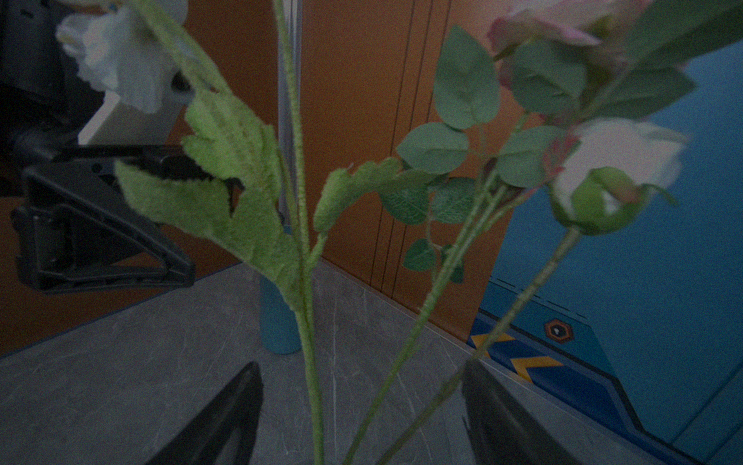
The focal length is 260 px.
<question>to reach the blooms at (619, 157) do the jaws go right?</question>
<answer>yes</answer>
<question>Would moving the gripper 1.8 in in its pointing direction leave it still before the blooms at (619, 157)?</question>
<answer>yes</answer>
